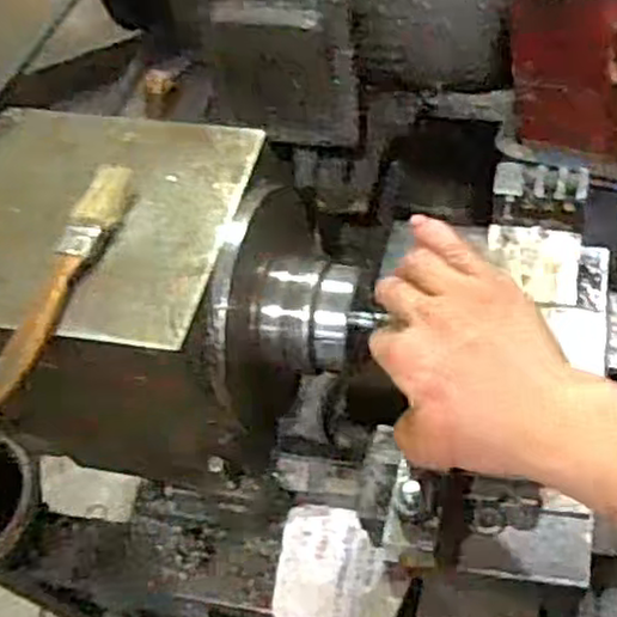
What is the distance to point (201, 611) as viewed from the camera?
26.63 inches

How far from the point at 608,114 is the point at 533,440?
35.7cm

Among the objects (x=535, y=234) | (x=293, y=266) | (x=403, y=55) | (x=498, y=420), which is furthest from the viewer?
(x=403, y=55)

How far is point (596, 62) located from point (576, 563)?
358mm

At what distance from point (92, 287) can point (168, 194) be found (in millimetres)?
67

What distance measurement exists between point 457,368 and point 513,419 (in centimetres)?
3.3

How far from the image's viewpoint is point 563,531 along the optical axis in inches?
16.78

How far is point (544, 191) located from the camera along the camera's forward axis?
584 mm

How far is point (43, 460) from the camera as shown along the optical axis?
69.8 centimetres

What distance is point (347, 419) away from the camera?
2.002ft

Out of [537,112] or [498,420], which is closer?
[498,420]

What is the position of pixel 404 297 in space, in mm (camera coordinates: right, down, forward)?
(47, -5, 391)

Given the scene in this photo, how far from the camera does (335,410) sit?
0.610 m

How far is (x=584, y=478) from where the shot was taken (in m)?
0.324

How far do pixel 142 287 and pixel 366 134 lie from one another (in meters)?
0.347

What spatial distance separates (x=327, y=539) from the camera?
63.2 centimetres

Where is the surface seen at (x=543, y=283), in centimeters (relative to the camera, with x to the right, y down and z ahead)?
(16.9, -1.8, 57.0)

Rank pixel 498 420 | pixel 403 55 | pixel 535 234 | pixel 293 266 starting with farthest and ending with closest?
pixel 403 55 > pixel 535 234 > pixel 293 266 > pixel 498 420

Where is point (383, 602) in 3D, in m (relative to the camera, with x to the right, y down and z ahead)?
(0.042, 0.163, 0.449)

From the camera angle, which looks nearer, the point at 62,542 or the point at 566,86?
the point at 566,86

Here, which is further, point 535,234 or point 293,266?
point 535,234

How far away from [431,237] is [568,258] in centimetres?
21.2

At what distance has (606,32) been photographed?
55.5 centimetres
